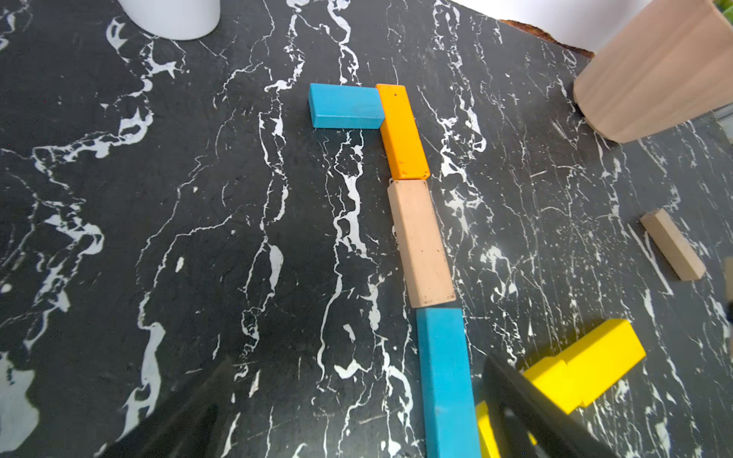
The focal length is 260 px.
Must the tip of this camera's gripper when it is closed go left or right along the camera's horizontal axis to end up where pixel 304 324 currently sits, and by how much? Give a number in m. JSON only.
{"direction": "left", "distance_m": 0.035}

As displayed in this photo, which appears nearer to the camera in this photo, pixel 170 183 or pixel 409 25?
pixel 170 183

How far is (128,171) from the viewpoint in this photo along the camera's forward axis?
159 millimetres

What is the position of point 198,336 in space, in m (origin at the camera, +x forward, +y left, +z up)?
(0.144, 0.090, -0.060)

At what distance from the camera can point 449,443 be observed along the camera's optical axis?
0.495 ft

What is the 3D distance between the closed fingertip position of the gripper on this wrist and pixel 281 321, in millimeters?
79

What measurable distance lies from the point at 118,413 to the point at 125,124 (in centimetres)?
15.7

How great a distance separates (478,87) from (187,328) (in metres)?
0.34

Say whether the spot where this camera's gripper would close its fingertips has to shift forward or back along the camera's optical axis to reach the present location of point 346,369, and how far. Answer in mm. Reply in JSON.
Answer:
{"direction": "forward", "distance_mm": 66}

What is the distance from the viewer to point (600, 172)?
30.9 centimetres

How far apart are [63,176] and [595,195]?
46.3 cm

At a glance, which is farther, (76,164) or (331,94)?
(331,94)

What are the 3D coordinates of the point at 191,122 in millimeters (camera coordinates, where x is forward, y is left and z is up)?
(180, 118, 66)

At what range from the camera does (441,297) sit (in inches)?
7.06

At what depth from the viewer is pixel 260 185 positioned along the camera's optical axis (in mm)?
181

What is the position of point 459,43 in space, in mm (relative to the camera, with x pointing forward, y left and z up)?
(306, -120, 201)

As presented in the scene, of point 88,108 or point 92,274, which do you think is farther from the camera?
point 88,108

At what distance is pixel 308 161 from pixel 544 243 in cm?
22.9

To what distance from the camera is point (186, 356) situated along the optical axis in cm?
13.9

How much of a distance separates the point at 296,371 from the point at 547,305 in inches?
8.40

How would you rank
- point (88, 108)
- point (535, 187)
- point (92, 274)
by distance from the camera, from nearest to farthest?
point (92, 274)
point (88, 108)
point (535, 187)

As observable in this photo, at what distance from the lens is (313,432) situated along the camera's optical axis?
146 mm

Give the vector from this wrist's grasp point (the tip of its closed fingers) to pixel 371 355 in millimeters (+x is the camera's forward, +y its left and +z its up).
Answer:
(73, -8, -31)

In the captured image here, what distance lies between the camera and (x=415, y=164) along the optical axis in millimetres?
210

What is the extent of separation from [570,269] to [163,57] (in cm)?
38.3

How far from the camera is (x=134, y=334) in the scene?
13.6cm

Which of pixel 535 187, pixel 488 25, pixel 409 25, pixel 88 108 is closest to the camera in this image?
pixel 88 108
